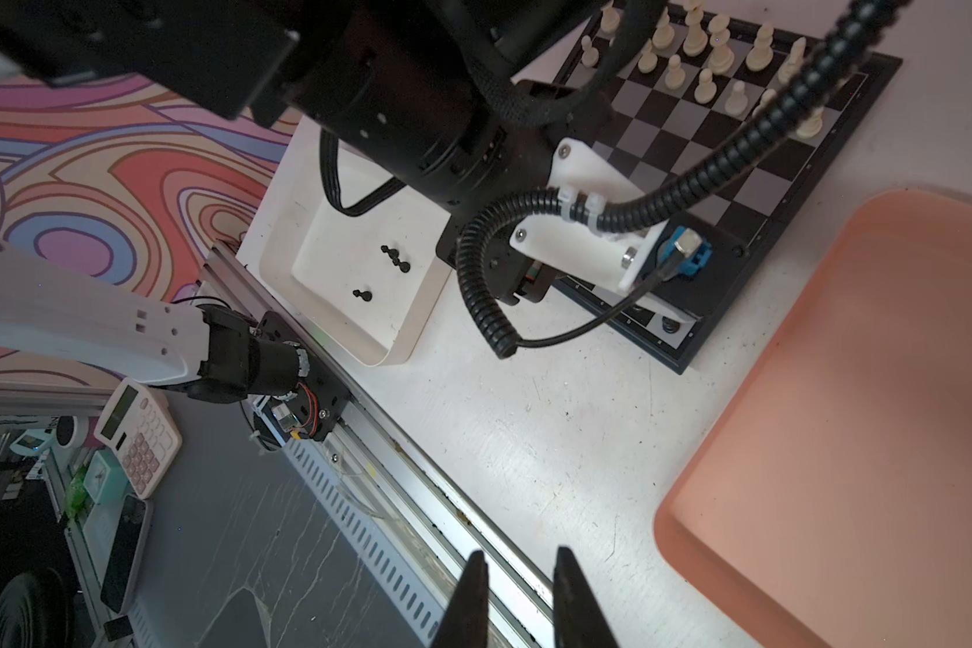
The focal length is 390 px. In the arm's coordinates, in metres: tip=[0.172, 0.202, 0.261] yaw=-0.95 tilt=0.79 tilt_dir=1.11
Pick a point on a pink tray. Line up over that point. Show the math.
Pink tray: pixel (883, 423)
Where the gripper would land: (643, 476)
Offset right in the picture ≈ 0.156 m
Offset up in the picture ≈ 0.037 m
Picture right, in the arm's axes = (cos(yaw), sin(yaw)) = (cos(-0.95), sin(-0.95)) = (0.582, -0.813)
Picture up, in the arm's axes = (-sin(yaw), cos(yaw)) = (0.813, 0.582)
Move = offset right * picture right + offset up * picture up = 0.156 * (0.582, -0.813) + 0.037 * (0.813, 0.582) = (0.121, -0.105) m
Target = tip + move = (0.172, 0.202) + (0.121, -0.105) = (0.293, 0.097) m
Distance to move = sqrt(0.121^2 + (-0.105)^2) = 0.160 m
Lined up already (within 0.02 m)? 0.160 >= 0.02, so no
